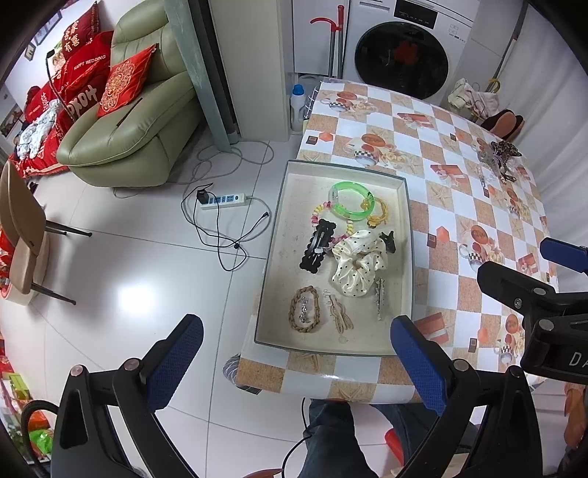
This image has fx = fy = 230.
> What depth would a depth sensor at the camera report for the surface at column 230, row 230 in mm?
986
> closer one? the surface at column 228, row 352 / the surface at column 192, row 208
surface at column 228, row 352
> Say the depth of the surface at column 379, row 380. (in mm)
273
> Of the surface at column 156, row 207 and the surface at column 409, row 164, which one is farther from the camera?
surface at column 156, row 207
